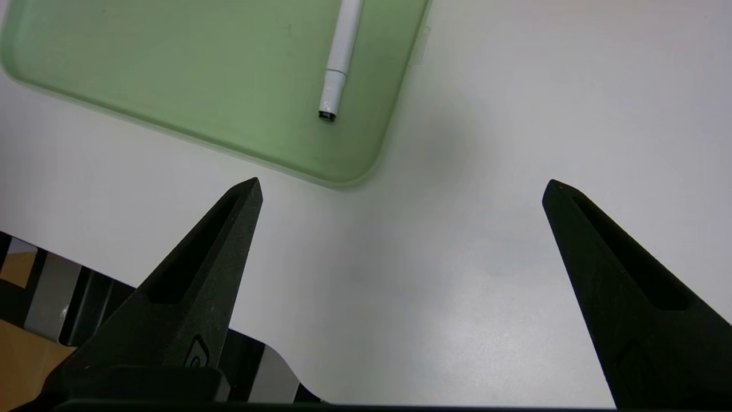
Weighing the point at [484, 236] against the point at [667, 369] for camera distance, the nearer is the point at [667, 369].
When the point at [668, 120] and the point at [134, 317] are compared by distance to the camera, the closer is the point at [134, 317].
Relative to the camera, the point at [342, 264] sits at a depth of 29.7 centimetres.
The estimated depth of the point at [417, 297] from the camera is 28.6 centimetres.
